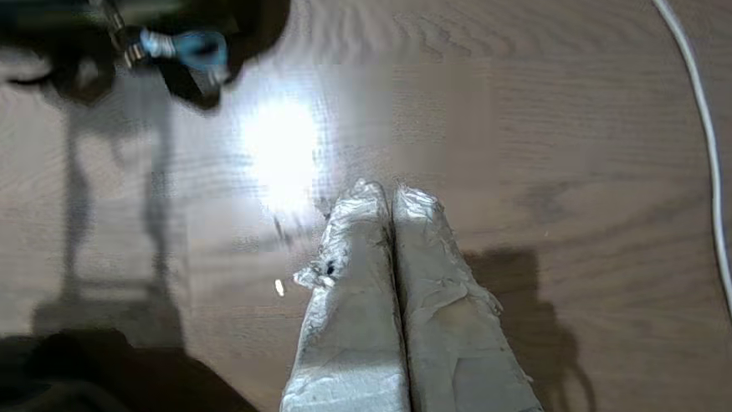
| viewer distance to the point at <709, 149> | 55.2 centimeters |
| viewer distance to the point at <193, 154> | 56.4 centimeters |
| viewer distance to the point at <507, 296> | 56.0 centimeters |
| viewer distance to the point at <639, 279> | 55.5 centimeters |
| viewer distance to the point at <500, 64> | 56.0 centimeters |
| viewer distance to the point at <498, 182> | 55.9 centimeters |
